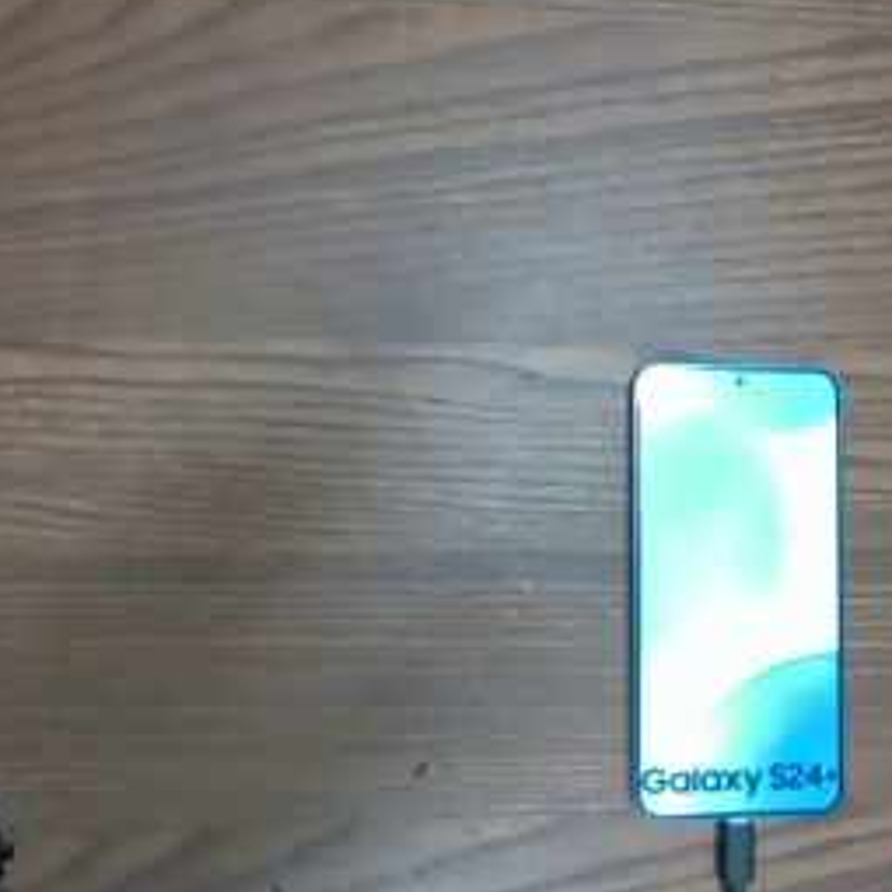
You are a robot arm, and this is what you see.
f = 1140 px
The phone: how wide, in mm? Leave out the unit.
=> 74
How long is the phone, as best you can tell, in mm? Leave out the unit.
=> 157
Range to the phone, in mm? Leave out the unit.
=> 399
